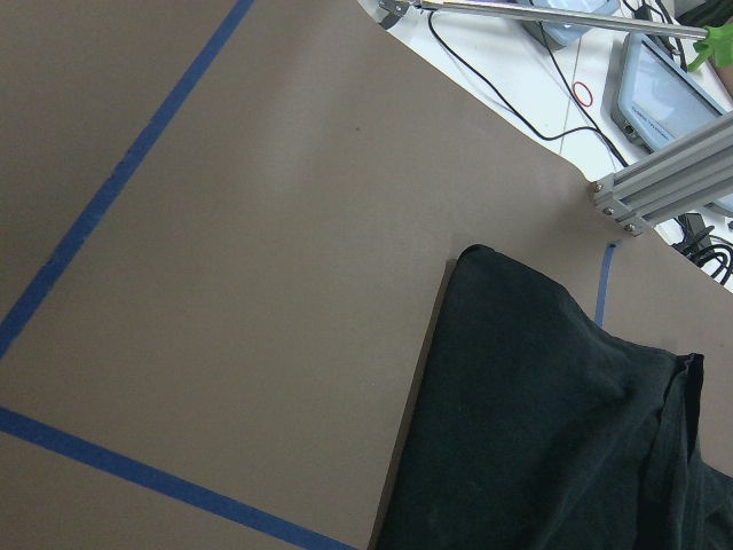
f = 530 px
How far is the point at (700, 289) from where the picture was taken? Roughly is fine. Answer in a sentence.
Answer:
That's 59cm.
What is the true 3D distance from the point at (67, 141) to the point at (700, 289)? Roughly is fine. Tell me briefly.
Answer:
approx 62cm
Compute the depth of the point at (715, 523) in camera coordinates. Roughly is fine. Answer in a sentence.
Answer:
Its depth is about 47cm.
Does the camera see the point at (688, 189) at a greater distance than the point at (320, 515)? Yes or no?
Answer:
yes
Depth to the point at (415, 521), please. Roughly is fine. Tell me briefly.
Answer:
34cm from the camera.
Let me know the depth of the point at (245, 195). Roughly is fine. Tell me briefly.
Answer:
Somewhere near 36cm.
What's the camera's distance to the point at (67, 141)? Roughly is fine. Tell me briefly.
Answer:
About 31cm.
